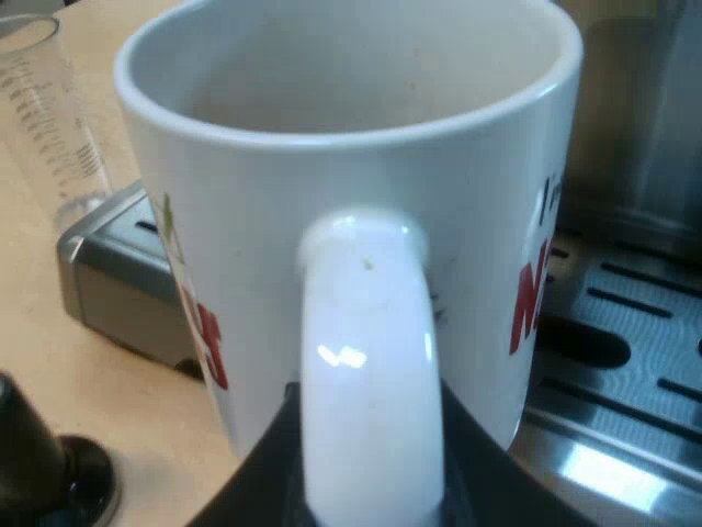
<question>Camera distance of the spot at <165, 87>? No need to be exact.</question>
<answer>14 centimetres</answer>
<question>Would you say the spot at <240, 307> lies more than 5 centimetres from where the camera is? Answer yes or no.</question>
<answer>Yes</answer>
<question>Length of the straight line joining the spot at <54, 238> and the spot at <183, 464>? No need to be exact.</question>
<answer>18 centimetres</answer>
